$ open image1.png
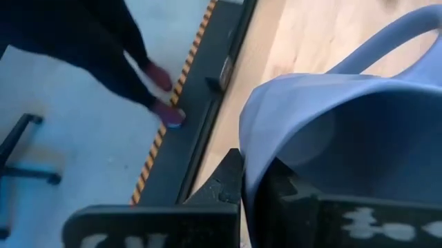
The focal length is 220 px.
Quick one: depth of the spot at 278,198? 62 mm.
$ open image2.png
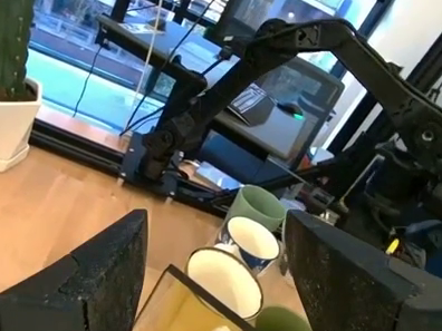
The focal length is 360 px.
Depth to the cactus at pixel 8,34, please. 485 mm.
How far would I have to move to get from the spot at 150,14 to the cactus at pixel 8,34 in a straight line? 996 mm.
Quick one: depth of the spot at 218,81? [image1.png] 361 mm.
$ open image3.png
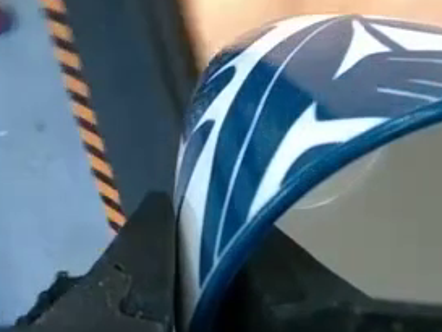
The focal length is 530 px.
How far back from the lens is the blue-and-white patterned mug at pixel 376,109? 79 mm.
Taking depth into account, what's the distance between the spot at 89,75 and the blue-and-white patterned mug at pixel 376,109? 227 mm.
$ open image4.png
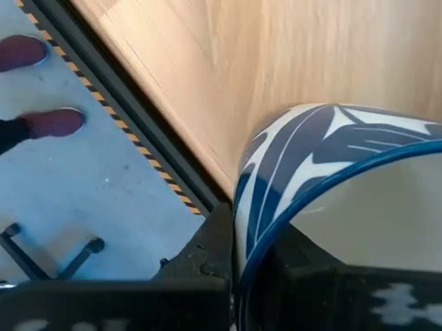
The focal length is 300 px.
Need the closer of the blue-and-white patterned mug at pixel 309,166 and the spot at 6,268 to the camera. The blue-and-white patterned mug at pixel 309,166.
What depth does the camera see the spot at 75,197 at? 1385 mm.
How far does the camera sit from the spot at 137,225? 1428 mm.
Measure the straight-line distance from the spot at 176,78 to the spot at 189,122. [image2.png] 501 mm.
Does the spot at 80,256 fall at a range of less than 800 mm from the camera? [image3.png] No.
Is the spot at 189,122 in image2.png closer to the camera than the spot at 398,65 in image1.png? No.
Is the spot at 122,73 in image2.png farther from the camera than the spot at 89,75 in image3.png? Yes.
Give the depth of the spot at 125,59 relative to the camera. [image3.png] 274 mm.
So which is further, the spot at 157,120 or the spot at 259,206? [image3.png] The spot at 157,120.
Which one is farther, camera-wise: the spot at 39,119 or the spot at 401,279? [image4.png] The spot at 39,119.
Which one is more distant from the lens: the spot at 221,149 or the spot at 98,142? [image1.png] The spot at 98,142.
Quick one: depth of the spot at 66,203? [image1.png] 1375 mm.
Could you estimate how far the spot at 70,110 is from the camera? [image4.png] 1182 mm.
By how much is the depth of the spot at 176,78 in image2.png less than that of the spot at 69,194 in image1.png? 268 mm.
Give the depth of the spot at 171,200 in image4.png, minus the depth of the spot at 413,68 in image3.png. 1265 mm.
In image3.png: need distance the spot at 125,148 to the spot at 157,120 27 mm.
